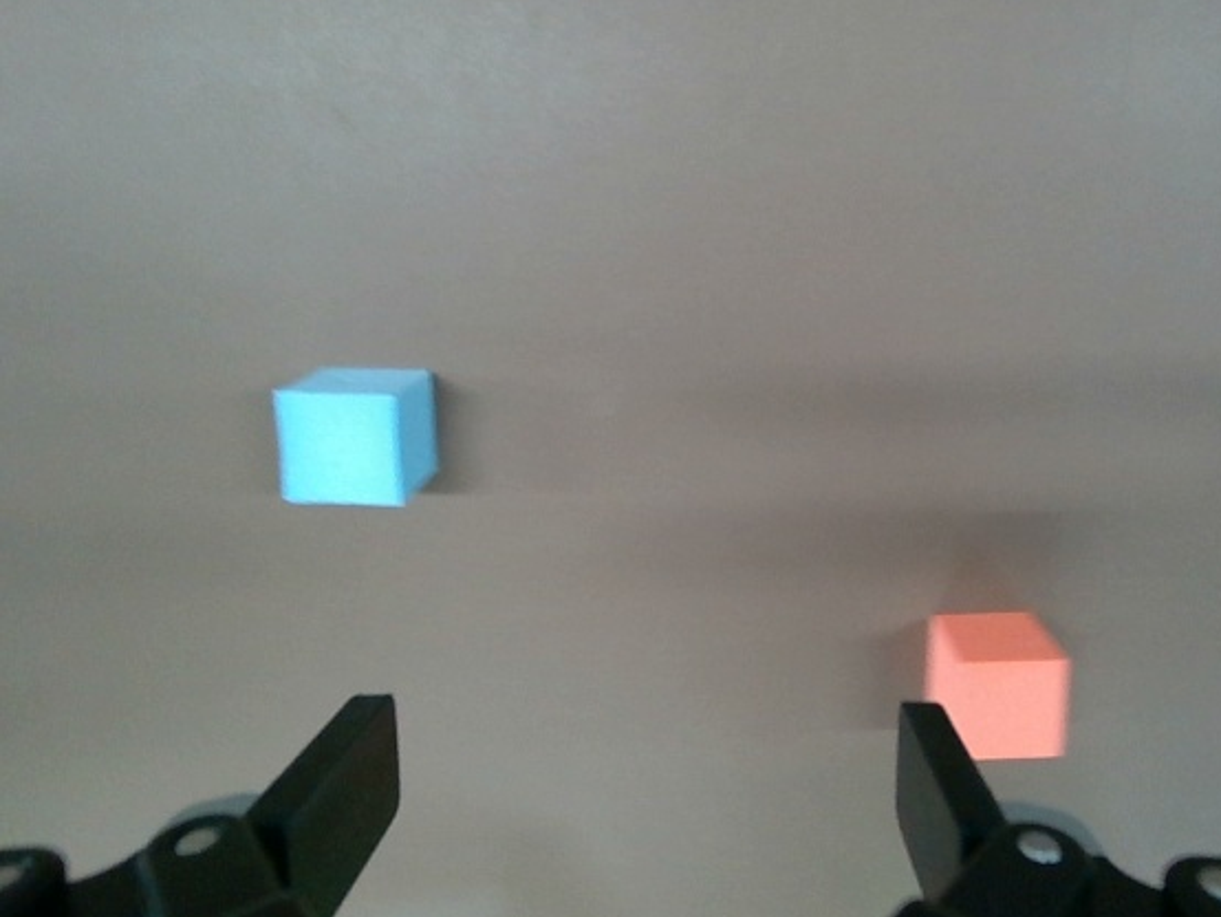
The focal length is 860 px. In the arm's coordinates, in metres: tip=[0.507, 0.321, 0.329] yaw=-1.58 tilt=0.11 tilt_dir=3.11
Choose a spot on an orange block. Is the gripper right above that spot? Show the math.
Orange block: pixel (997, 684)
Where the gripper would land: (686, 382)
Gap right in the image: about 0.172 m
Gap up in the image: about -0.165 m
Image right, in the arm's axes = (cos(yaw), sin(yaw)) = (cos(-1.58), sin(-1.58)) = (-0.009, -1.000)
Image up, in the arm's axes = (-sin(yaw), cos(yaw)) = (1.000, -0.009)
Move = gap right * image right + gap up * image up = 0.172 * (-0.009, -1.000) + (-0.165) * (1.000, -0.009) = (-0.167, -0.171) m
Goal = tip + move = (0.507, 0.321) + (-0.167, -0.171) = (0.340, 0.150) m
Length of the move = sqrt((-0.167)^2 + (-0.171)^2) = 0.239 m
Lined up (within 0.02 m)? 0.239 >= 0.02, so no
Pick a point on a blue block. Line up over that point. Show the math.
Blue block: pixel (353, 437)
Where the gripper would land: (686, 382)
Gap right in the image: about -0.169 m
Gap up in the image: about -0.014 m
Image right, in the arm's axes = (cos(yaw), sin(yaw)) = (cos(-1.58), sin(-1.58)) = (-0.009, -1.000)
Image up, in the arm's axes = (-sin(yaw), cos(yaw)) = (1.000, -0.009)
Move = gap right * image right + gap up * image up = -0.169 * (-0.009, -1.000) + (-0.014) * (1.000, -0.009) = (-0.012, 0.169) m
Goal = tip + move = (0.507, 0.321) + (-0.012, 0.169) = (0.495, 0.490) m
Length of the move = sqrt((-0.012)^2 + 0.169^2) = 0.169 m
Lined up before moving (within 0.02 m)? 0.169 >= 0.02, so no
